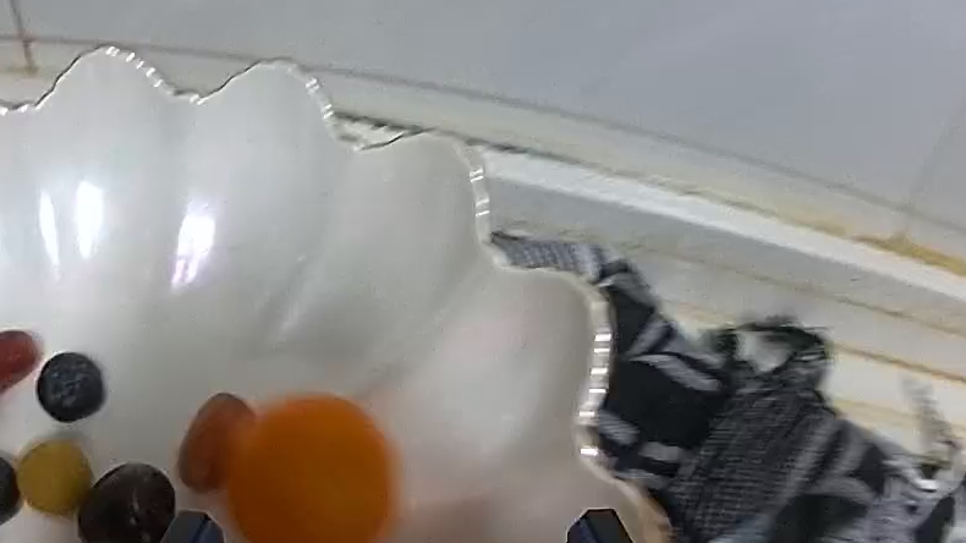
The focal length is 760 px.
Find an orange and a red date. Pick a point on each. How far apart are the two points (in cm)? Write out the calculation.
Orange: at (313, 486), depth ~ 18.3 cm
Red date: at (213, 439), depth ~ 20.3 cm
Offset in the image plane ~ 3.1 cm
Depth offset = 20.3 - 18.3 = 2.0 cm
Total distance = sqrt(offset in the image plane**2 + depth offset**2) = sqrt(3.1**2 + 2.0**2) = 3.7 cm
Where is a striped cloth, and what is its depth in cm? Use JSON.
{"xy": [777, 456], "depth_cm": 19.1}
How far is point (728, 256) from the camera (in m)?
0.25
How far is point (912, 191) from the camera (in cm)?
21.8
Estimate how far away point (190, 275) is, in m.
0.24
